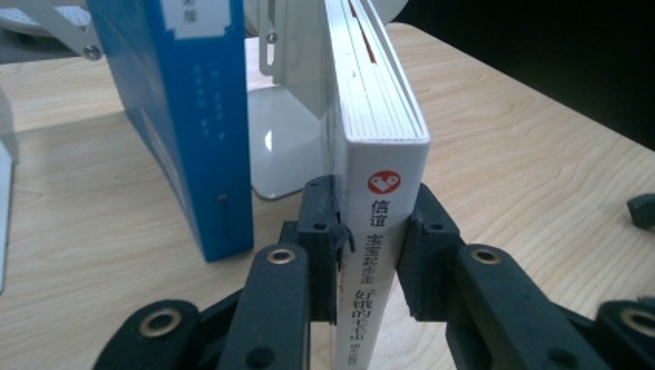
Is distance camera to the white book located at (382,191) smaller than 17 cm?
yes
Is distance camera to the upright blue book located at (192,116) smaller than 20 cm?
yes
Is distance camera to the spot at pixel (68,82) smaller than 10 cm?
no
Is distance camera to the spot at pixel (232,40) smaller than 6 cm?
no
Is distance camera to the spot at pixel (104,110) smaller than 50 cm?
yes
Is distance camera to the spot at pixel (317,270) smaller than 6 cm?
no
